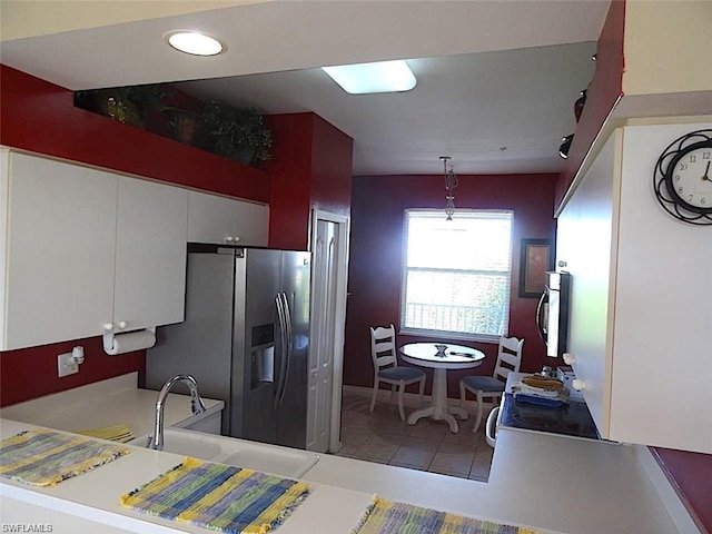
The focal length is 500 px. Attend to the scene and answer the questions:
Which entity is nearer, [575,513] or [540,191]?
[575,513]

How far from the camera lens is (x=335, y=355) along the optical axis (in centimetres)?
403

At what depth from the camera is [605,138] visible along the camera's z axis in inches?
47.5

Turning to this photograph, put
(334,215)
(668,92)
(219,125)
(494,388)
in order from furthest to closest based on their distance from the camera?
(494,388), (334,215), (219,125), (668,92)

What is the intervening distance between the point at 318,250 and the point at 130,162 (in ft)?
5.29

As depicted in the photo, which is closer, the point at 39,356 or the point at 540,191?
the point at 39,356

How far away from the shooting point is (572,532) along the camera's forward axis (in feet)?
4.89

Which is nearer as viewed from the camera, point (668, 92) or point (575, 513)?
point (668, 92)

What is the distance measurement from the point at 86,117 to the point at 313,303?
195 cm

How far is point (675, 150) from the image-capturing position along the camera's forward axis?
98 cm

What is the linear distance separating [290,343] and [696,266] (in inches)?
93.5

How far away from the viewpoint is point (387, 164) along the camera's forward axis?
5.15m

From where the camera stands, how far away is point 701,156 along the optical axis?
97 cm

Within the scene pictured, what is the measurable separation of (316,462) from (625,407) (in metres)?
1.11

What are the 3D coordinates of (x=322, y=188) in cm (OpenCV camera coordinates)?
(-24, -56, 356)

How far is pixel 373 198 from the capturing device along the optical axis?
593 cm

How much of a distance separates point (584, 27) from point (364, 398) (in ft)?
16.8

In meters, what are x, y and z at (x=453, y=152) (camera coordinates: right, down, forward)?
(0.88, -1.04, 4.50)

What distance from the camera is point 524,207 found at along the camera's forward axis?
17.6 ft

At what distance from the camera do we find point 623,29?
936mm

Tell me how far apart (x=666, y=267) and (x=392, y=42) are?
35.8 inches

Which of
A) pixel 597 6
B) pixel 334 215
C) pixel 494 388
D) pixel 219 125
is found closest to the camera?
pixel 597 6

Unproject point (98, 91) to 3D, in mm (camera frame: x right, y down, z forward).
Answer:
(-1174, -798, 2256)
